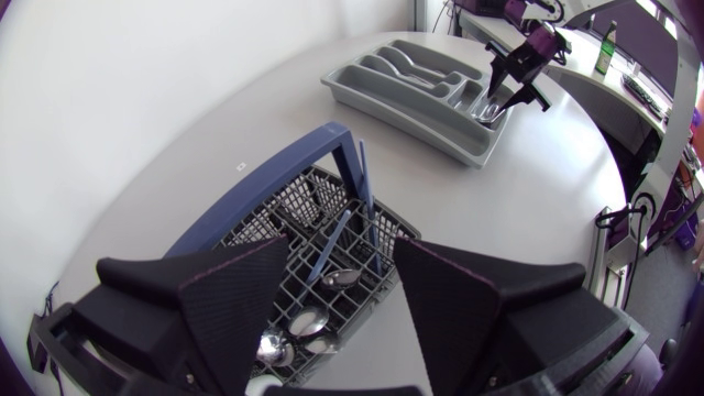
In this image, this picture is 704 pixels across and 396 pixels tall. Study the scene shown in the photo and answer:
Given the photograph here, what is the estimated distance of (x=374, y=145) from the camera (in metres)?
0.43

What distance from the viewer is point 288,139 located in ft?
1.56

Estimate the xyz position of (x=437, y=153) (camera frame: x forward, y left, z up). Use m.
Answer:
(0.405, -0.164, 0.045)

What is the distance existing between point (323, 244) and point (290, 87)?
503 millimetres

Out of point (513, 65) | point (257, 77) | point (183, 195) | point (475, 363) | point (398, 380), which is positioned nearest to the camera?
point (475, 363)

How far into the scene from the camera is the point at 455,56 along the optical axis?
0.62 meters

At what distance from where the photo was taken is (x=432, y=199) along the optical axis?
0.35m

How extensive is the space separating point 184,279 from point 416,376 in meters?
0.29

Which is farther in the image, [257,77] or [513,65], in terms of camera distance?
[257,77]

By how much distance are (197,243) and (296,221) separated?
0.12 meters

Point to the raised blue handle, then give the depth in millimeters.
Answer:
(323, 142), 149 millimeters

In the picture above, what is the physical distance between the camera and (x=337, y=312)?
166 mm

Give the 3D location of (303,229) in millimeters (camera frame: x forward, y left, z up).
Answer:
(219, 35, -45)

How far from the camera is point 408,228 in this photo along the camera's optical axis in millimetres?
204

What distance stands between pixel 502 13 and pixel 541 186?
1.12 m

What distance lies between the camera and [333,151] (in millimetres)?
174

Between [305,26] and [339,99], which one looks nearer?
[339,99]

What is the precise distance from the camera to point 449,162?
1.278ft
